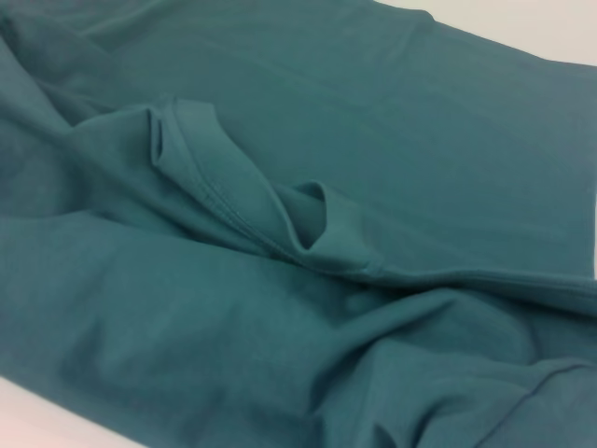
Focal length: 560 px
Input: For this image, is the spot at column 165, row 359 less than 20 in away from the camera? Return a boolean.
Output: true
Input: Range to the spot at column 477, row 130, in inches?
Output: around 15.9 in
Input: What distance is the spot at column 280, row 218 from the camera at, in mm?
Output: around 296 mm
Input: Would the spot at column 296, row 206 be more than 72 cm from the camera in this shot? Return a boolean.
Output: false
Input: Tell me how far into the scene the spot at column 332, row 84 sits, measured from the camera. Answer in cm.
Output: around 41.4 cm
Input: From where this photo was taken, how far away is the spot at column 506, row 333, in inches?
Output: around 10.8 in
